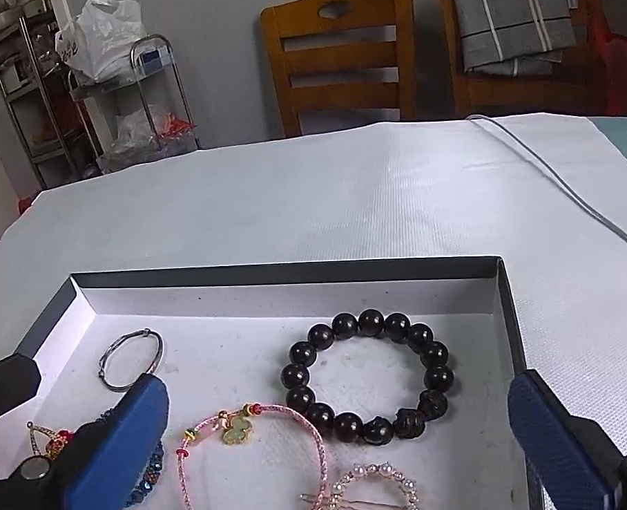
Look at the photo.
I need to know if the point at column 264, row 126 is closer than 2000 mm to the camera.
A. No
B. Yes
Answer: B
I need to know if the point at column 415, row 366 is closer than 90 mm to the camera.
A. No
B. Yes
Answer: A
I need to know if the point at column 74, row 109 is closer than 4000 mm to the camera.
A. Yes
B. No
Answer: A
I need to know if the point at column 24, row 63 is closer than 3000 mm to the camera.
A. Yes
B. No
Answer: A
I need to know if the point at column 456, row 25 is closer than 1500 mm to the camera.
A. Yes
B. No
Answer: A
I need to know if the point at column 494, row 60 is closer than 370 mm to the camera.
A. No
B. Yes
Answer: A
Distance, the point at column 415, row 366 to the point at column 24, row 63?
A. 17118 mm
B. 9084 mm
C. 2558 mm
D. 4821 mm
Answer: C
